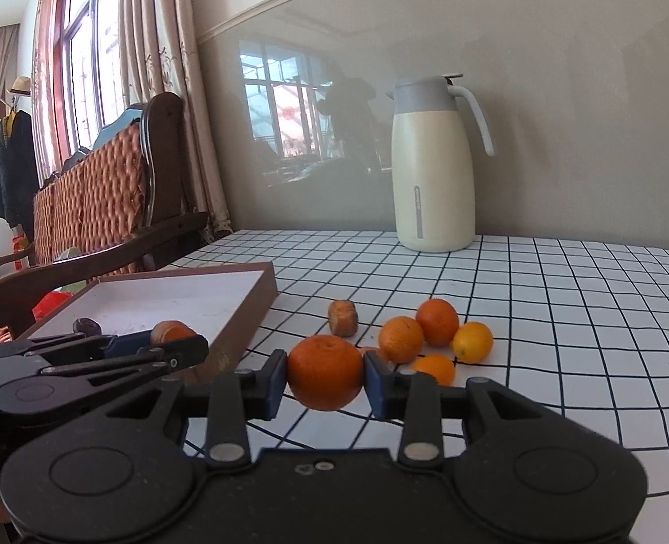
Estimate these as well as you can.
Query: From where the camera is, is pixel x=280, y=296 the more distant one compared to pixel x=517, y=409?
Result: Yep
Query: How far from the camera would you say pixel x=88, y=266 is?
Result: 0.509m
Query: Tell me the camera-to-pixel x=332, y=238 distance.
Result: 0.635m
